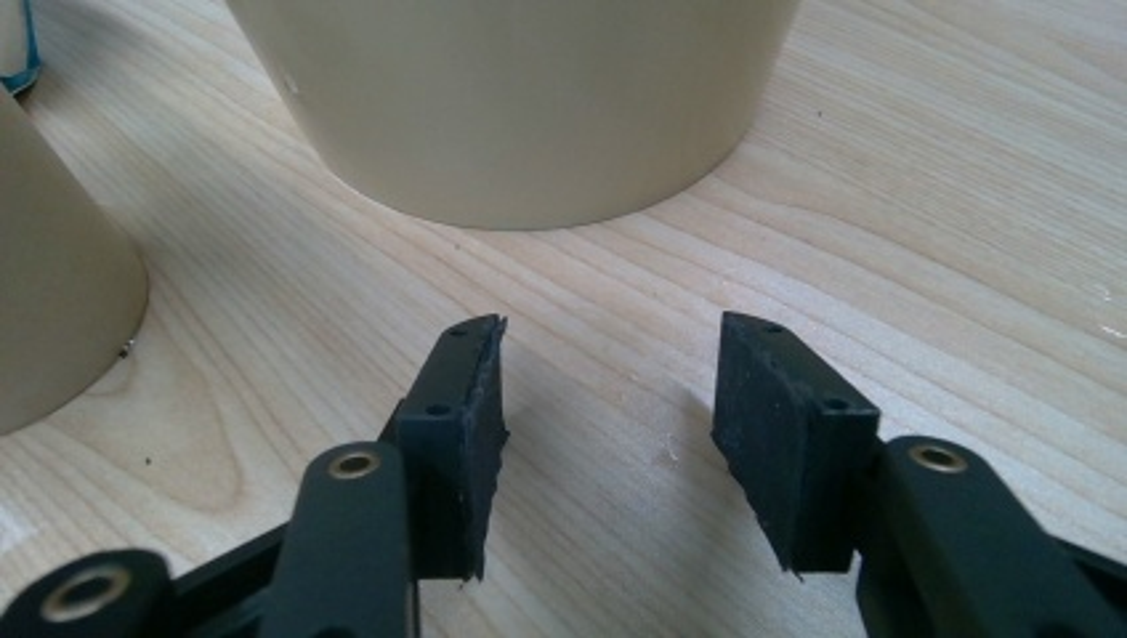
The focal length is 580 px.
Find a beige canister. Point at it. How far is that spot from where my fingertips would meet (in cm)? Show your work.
Where the fingertips would meet: pixel (608, 352), depth ≈ 11.2 cm
Beige canister: pixel (506, 112), depth ≈ 10.7 cm
Ahead = object depth − fingertip depth = 10.7 − 11.2 = -0.5 cm
Right of the fingertips ≈ -1.9 cm
Down from the fingertips ≈ -4.5 cm
Total distance = √(ahead² + right² + down²) = √((-0.5)² + (-1.9)² + (-4.5)²) = 4.9 cm
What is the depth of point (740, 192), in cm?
14.3
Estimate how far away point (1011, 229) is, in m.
0.137
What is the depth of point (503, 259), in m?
0.133
